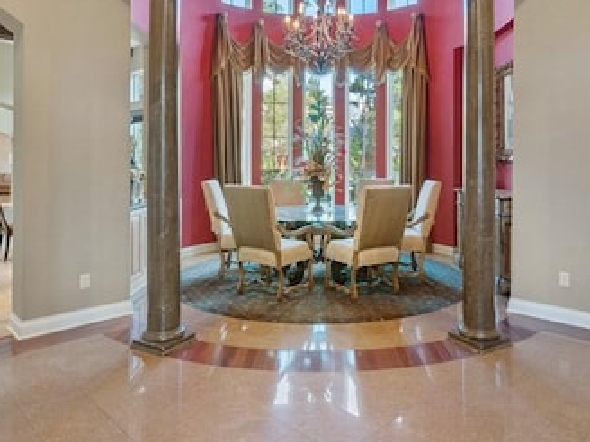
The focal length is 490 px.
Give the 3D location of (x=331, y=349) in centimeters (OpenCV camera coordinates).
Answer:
(27, 90, 359)

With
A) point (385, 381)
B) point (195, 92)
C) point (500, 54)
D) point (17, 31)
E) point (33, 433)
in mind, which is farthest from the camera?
point (195, 92)

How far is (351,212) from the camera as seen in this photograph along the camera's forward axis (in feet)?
17.3

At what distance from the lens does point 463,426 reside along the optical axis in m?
2.56

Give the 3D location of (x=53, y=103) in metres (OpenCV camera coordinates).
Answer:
(-1.86, -0.93, 3.78)

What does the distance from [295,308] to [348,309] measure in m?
0.47

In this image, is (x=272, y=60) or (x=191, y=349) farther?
(x=272, y=60)

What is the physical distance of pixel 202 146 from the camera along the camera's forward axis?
715 centimetres

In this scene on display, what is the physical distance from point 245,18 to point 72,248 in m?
4.75

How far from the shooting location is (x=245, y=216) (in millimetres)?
4714

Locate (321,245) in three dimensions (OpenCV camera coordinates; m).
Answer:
(0.35, 0.29, 6.31)

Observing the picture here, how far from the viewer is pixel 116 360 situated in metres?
3.46

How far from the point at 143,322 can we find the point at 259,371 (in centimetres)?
139

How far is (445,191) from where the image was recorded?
269 inches

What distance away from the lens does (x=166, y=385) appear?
3079 mm

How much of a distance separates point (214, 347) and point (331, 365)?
2.89ft

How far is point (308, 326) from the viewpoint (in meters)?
4.08

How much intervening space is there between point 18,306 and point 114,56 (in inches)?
82.7

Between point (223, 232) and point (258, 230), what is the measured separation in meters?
1.05

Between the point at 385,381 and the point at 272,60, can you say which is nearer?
the point at 385,381

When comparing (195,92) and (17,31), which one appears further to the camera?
(195,92)

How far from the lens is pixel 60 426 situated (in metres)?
2.66

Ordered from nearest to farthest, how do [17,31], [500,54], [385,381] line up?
1. [385,381]
2. [17,31]
3. [500,54]
